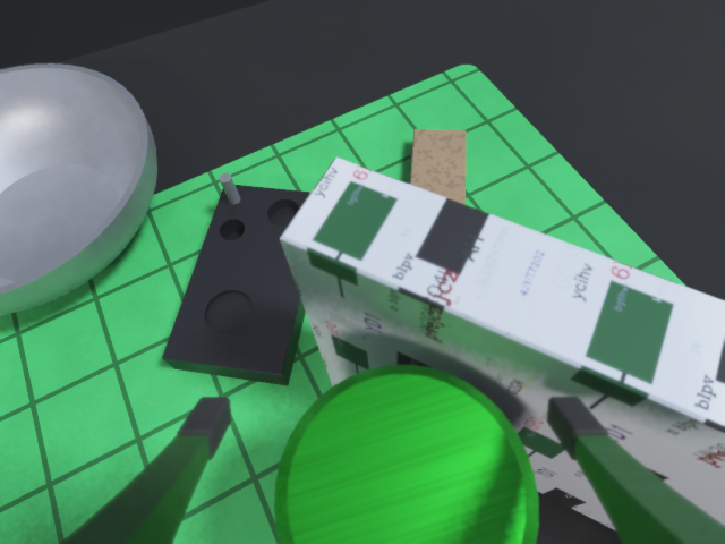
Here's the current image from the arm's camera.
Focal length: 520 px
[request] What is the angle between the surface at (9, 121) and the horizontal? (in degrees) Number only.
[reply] 54
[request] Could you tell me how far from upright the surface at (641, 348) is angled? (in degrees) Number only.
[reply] 90
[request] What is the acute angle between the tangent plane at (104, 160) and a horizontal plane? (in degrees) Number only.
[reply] 29
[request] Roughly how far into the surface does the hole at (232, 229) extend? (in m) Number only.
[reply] 0.013
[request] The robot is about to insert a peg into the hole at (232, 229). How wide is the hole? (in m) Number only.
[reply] 0.014
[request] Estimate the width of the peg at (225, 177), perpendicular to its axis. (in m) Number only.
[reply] 0.007
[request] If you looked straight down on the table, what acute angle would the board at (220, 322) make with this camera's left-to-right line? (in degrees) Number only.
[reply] 81
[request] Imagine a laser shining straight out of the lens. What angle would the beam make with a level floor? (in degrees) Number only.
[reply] 61
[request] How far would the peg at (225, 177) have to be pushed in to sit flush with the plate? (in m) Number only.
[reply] 0.020
